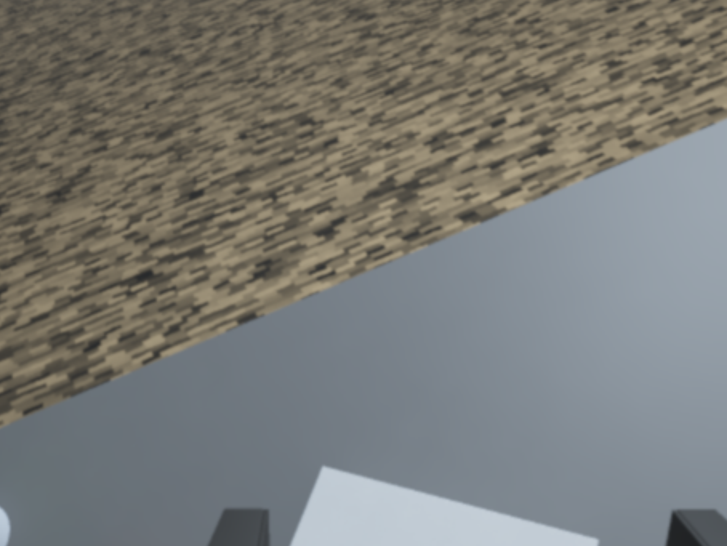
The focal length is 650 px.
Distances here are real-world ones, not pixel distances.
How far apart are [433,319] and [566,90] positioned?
1780 millimetres

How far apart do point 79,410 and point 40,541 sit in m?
0.070

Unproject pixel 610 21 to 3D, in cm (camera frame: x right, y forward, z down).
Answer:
(78.3, 215.9, -79.6)

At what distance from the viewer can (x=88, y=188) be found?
2.009 meters

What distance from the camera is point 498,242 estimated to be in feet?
1.208

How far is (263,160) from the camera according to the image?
195.2cm

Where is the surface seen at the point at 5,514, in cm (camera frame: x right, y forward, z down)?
(-17.0, 29.4, 11.5)

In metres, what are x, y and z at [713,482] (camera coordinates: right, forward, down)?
(0.137, 0.258, 0.083)

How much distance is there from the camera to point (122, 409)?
0.328 metres

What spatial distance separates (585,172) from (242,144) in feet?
3.305

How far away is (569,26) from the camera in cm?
218.3

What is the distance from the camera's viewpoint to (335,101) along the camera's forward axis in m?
2.111

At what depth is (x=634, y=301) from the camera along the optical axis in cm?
32.5

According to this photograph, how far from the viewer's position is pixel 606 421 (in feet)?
0.929

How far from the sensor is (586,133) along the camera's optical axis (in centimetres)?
178.7
